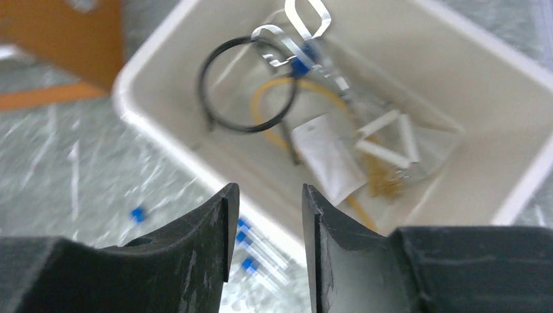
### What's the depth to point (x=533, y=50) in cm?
approx. 34.9 cm

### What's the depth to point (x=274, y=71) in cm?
approx. 35.9 cm

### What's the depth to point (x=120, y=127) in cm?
approx. 36.5 cm

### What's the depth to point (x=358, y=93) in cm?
approx. 34.5 cm

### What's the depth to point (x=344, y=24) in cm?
approx. 28.7 cm

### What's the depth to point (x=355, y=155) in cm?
approx. 34.2 cm

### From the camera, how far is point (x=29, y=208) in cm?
approx. 35.8 cm

